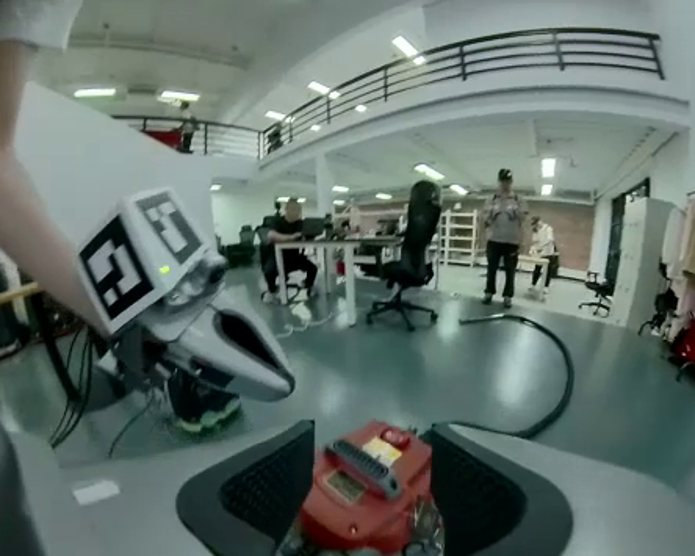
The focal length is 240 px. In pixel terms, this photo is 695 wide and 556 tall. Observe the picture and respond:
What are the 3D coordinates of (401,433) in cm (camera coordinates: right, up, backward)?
(9.6, -28.6, -37.3)

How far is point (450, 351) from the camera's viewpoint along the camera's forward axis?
1456 mm

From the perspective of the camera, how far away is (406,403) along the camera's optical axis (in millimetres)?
1008

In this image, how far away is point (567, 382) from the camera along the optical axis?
3.047 feet

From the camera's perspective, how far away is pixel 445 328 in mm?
1855

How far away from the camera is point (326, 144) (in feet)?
13.26

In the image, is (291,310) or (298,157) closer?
(291,310)

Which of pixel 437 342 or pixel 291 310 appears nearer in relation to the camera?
pixel 437 342

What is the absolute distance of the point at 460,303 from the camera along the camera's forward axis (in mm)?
2501

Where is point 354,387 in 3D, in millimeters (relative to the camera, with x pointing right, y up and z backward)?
(30, -580, -1171)

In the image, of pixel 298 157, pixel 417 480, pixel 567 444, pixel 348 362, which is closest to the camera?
pixel 417 480

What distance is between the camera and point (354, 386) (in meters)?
1.18

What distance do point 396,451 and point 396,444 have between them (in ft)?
0.05

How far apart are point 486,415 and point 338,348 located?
103.8cm

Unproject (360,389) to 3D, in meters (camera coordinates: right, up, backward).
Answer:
(0.062, -0.581, -1.151)

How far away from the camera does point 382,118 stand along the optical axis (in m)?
3.19

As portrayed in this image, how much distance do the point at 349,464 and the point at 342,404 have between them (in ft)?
2.69

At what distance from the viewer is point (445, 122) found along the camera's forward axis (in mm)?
2665

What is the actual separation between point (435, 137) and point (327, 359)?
12.039 feet

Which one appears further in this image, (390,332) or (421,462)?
(390,332)

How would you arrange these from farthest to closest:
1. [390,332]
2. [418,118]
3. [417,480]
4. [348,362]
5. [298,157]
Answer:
[298,157], [418,118], [390,332], [348,362], [417,480]

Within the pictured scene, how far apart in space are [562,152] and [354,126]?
141.03 inches

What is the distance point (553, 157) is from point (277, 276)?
4.57 m
